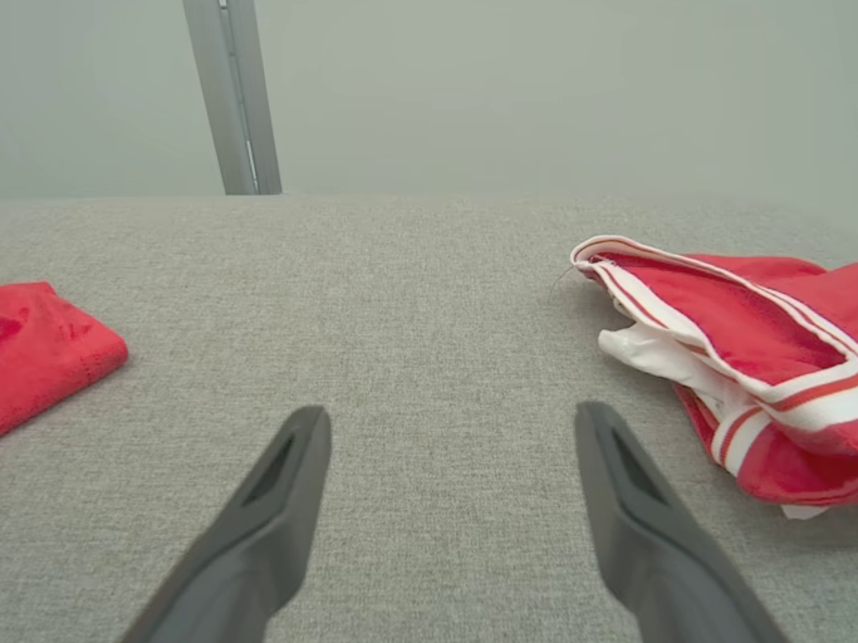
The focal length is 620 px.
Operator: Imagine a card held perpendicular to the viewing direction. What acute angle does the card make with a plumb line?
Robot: approx. 38 deg
